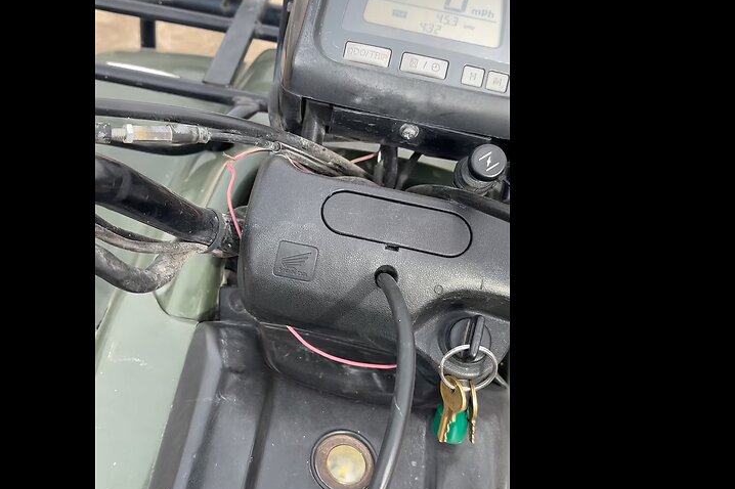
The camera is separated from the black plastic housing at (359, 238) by 0.646 m.
